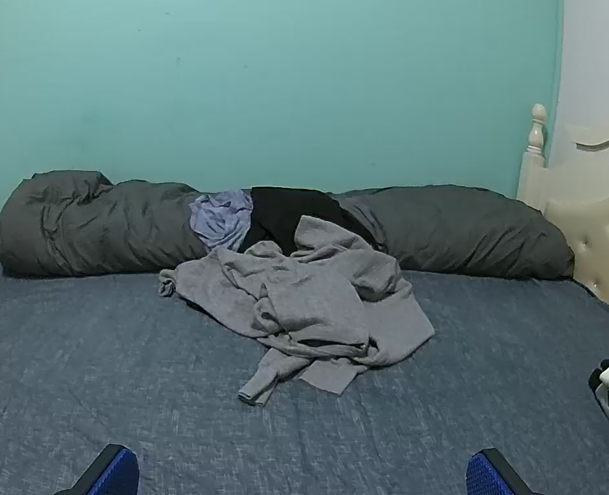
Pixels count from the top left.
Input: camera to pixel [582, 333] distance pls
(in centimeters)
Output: approx. 84.7 centimeters
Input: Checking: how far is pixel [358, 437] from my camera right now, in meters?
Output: approx. 0.548 meters
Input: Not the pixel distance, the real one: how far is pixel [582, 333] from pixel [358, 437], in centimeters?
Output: approx. 71.5 centimeters
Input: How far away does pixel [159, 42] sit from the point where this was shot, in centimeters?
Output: approx. 116.7 centimeters
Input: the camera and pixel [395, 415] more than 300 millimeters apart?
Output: yes
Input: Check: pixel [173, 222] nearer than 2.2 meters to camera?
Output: yes
